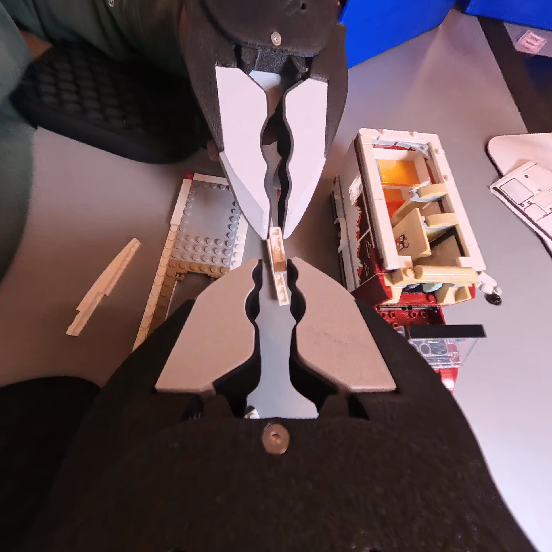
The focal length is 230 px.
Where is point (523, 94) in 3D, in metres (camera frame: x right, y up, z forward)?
(0.355, 0.260, 0.332)

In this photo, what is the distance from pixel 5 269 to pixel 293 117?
0.233 meters

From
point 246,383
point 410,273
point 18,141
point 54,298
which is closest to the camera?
point 246,383

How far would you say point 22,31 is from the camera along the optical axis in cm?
24.0

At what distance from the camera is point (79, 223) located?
193 mm

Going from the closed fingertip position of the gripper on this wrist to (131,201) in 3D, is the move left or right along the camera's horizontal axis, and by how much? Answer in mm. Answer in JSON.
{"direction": "left", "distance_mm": 128}

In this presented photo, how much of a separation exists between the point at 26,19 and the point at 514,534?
45.2 cm

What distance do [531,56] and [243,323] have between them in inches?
24.80

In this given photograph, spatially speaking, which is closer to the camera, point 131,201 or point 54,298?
point 54,298

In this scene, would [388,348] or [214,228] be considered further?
[214,228]

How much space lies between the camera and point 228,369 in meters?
0.068

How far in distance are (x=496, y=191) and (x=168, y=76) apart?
0.373 m

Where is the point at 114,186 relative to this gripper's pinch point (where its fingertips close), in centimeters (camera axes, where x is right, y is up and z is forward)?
(-14.5, 7.2, 6.4)

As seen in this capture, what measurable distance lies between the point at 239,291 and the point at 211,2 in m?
0.139

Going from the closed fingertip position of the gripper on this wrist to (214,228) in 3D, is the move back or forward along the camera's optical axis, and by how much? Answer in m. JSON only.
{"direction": "forward", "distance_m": 0.056}

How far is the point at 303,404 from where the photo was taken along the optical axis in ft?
0.542

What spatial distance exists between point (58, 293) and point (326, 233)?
22.0 cm

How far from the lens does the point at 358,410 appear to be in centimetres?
6.1

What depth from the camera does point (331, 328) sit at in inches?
3.21

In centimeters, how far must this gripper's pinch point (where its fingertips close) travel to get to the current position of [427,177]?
13.9

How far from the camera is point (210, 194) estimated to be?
8.32 inches

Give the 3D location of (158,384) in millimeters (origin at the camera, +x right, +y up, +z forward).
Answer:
(-32, -30, 64)

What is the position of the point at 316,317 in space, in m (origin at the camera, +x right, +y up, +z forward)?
(0.015, -0.015, 0.086)

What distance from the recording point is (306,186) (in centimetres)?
14.3

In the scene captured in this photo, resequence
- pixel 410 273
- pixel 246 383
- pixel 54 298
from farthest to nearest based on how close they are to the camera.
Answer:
pixel 54 298
pixel 410 273
pixel 246 383

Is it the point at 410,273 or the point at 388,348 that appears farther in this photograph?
the point at 410,273

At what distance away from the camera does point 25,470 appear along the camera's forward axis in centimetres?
12.2
